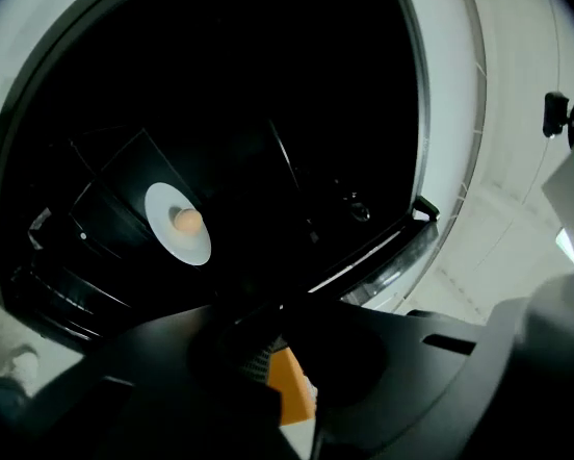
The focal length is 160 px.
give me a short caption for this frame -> Egg-like object on a white plate in a dark setting.
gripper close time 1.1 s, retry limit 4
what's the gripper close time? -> 1.1 s
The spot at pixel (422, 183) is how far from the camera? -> About 19.9 centimetres.
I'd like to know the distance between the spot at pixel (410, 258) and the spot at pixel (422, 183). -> About 12.1 centimetres.
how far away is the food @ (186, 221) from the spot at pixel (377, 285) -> About 31.7 centimetres.
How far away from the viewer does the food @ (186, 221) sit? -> About 23.0 centimetres.
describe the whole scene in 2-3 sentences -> A fisheye view looks past a dark gripper into a mostly black area, where a white plate holds a rounded, pale orange item. Something bright orange shows near the gripper at the bottom. The surroundings at the edges are pale, with a small black device at the upper right.
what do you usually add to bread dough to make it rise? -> Yeast
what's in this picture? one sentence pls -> A wide-angle wrist camera view of a white plate with a round, pale orange egg-like item on it, against a very dark area with the gripper in front.
